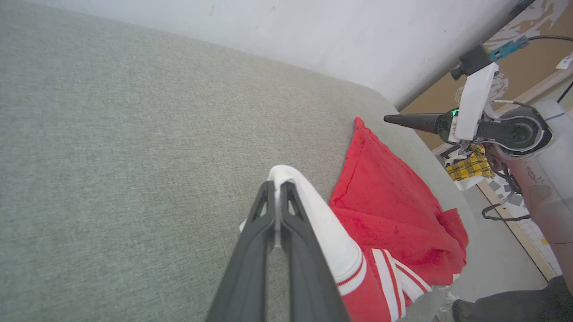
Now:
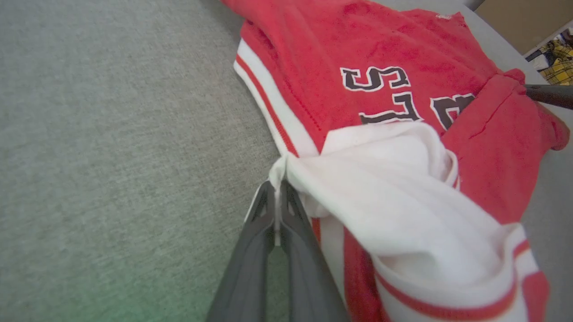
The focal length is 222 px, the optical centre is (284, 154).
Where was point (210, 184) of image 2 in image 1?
[131, 163]
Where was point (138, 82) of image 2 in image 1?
[107, 101]
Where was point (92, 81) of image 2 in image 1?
[78, 94]
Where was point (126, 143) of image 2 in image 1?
[87, 131]
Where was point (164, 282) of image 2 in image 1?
[83, 205]
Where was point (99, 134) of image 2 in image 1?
[72, 123]
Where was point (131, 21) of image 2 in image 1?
[115, 65]
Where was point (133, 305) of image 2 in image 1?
[61, 211]
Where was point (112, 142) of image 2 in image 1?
[79, 128]
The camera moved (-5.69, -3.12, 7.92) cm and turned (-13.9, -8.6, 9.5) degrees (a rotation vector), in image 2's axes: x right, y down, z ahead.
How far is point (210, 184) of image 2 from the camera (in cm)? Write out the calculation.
Same point in image 1: (131, 163)
Lens distortion: small
Corrected for the turn = (131, 163) rotated by (13.9, 8.6, -9.5) degrees = (174, 131)
Disparity in y = 131 − 184 = -53 px
Pixels from centre = 131 − 154 = -23 px
Depth = (focal length × move down − pixels from centre × move ahead) ÷ disparity = (222 × (-3.12) − (-23) × 7.92) ÷ (-53) = (-692.64 − (-182.16)) ÷ (-53) = -510.48 ÷ (-53) = 9.6 cm
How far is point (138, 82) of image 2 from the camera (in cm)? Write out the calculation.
Same point in image 1: (107, 101)
Lens distortion: small
Corrected for the turn = (107, 101) rotated by (13.9, 8.6, -9.5) degrees = (136, 76)
Disparity in y = 76 − 82 = -6 px, too small to triangulate
Depth ≈ 11.3 cm
